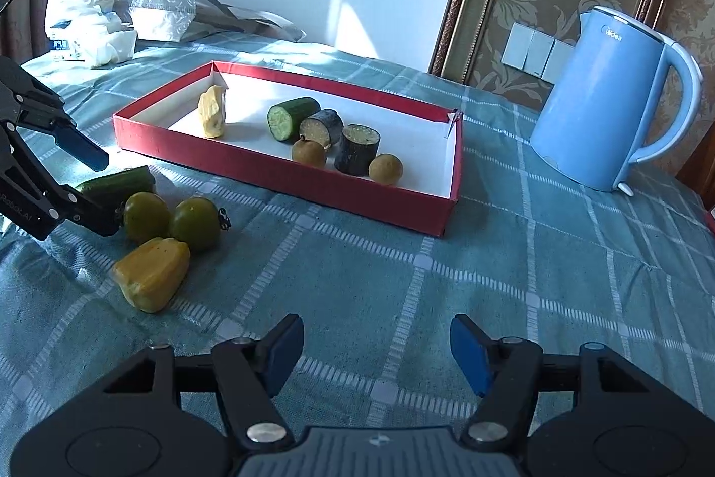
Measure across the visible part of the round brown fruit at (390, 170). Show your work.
Actual span ≈ 2.8 cm
Endpoints: (370, 164), (402, 174)
Span in the image = √((402 − 370)² + (174 − 164)²) = 34 px
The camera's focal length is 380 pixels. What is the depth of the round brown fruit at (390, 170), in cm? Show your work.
Depth = focal length × actual span / span in the image = 380 × 2.8 / 34 = 31.3 cm
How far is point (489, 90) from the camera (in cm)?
70.5
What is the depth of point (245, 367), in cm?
7.8
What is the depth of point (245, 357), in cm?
8.7
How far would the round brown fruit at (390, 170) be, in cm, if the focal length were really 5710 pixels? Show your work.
Depth = focal length × actual span / span in the image = 5710 × 2.8 / 34 = 470.2 cm
